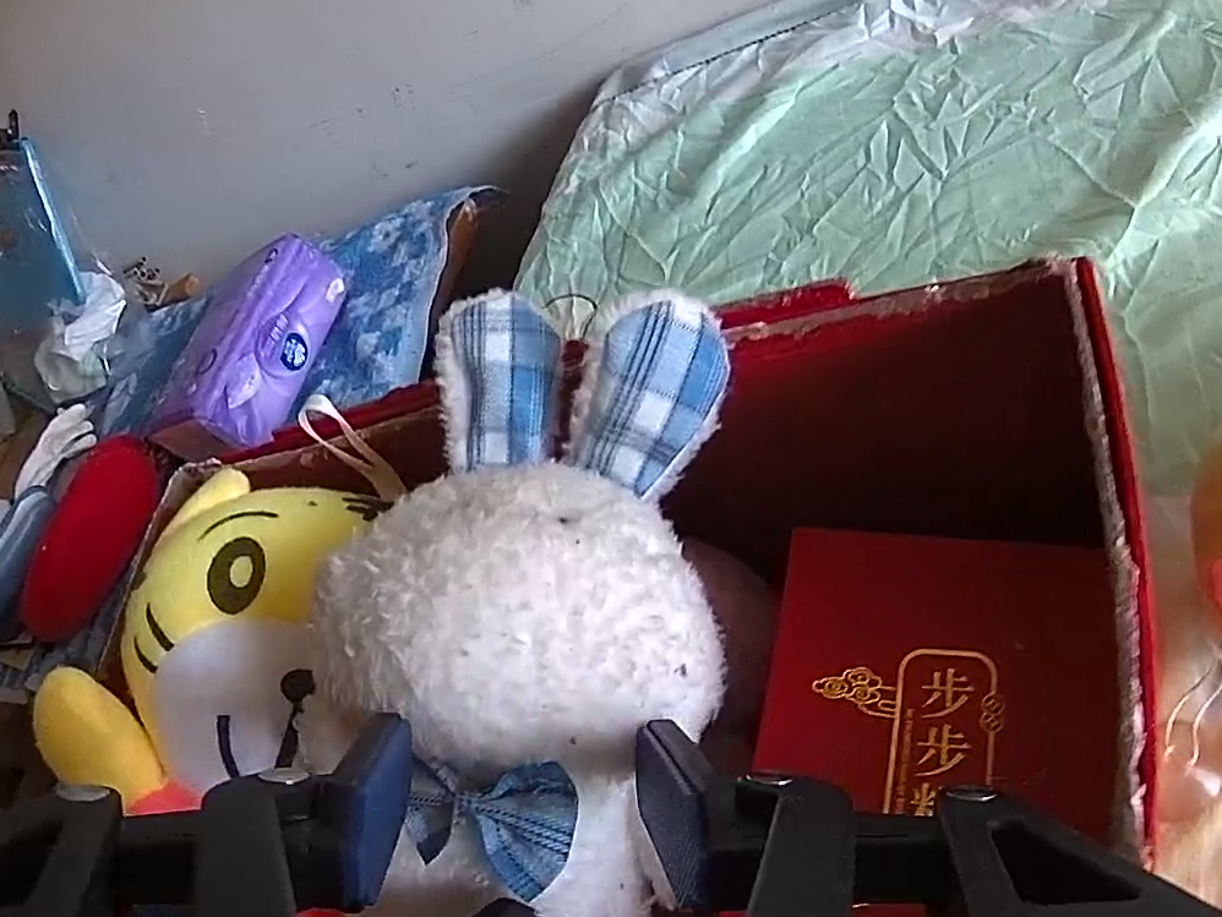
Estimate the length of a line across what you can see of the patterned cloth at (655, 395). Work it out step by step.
True size: about 2.7 cm
Edge pixels: (592, 375), (715, 415)
Size in pixels = sqrt((715 - 592)^2 + (415 - 375)^2) = 129 px
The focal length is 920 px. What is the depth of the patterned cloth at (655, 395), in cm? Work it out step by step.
Distance from the camera = focal length * true size / size in pixels = 920 * 2.7 / 129 = 19.3 cm
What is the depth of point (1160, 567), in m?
0.22
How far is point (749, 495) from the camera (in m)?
0.23
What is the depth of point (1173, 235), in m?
0.27
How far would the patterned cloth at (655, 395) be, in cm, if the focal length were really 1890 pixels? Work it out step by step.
Distance from the camera = focal length * true size / size in pixels = 1890 * 2.7 / 129 = 39.6 cm
